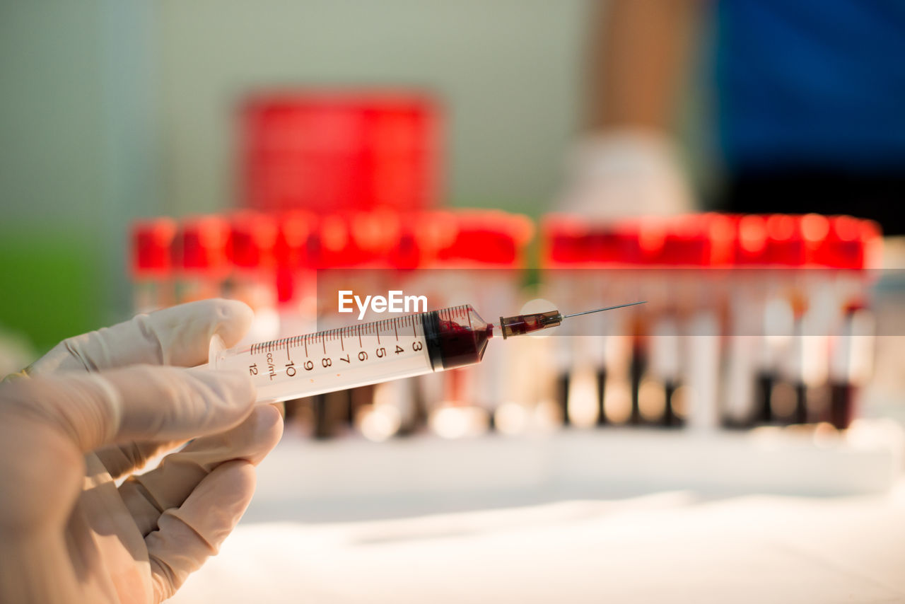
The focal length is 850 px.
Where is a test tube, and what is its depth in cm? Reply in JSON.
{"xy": [254, 271], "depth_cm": 32.1}
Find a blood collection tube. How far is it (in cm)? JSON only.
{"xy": [703, 312], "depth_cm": 33.3}
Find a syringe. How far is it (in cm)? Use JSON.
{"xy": [375, 352], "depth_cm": 23.3}
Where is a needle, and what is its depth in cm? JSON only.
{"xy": [604, 309], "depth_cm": 22.6}
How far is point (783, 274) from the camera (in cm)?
33.7
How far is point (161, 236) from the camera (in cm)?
32.0
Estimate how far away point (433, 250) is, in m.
0.32
